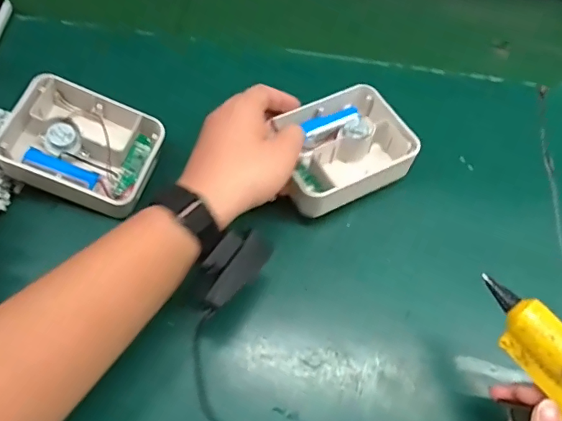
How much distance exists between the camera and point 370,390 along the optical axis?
0.405 m

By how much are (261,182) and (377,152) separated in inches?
6.59

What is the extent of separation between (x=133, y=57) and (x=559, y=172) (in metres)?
0.519

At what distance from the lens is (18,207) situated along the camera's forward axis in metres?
0.472

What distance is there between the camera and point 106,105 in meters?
0.472

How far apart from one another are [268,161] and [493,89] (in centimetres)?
33.2

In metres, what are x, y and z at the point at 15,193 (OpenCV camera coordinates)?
(-0.258, -0.017, 0.468)

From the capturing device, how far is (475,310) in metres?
0.457

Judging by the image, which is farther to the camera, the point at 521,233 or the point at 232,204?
the point at 521,233

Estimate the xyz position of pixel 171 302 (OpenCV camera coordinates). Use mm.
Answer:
(-94, 79, 416)

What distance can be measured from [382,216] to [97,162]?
0.948ft

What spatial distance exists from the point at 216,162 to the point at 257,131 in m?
0.046

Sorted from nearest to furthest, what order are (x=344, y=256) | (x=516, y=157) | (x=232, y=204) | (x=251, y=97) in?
1. (x=232, y=204)
2. (x=251, y=97)
3. (x=344, y=256)
4. (x=516, y=157)

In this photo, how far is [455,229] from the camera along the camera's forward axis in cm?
48.3

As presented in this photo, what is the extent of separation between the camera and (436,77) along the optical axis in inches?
22.52

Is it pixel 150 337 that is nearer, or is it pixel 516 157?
pixel 150 337

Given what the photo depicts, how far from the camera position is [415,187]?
494 millimetres

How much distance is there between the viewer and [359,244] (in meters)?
0.473

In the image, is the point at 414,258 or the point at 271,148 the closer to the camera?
the point at 271,148

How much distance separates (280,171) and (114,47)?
1.038 feet

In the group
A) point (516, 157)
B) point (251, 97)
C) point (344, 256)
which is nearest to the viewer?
point (251, 97)

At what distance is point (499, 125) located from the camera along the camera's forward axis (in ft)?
1.756

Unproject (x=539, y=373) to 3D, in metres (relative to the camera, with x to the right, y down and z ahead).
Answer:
(0.175, 0.110, 0.325)
